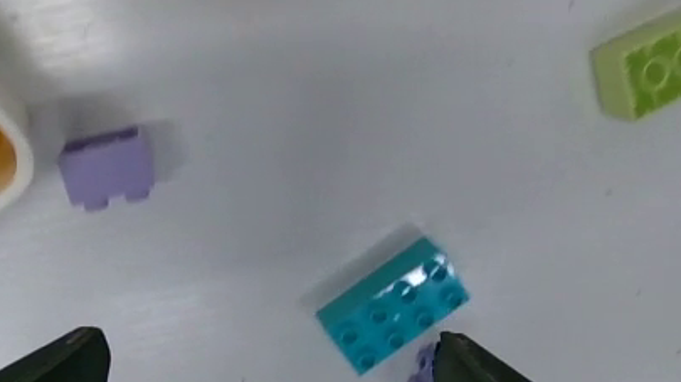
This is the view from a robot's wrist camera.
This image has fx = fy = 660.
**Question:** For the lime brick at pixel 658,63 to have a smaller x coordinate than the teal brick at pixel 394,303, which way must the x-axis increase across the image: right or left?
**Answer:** Left

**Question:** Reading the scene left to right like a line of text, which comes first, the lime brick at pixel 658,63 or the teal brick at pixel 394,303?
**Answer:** The teal brick

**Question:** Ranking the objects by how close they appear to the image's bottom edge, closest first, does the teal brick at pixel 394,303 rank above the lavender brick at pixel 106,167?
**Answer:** Yes

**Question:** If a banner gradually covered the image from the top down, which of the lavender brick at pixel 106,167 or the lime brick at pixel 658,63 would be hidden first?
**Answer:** The lime brick

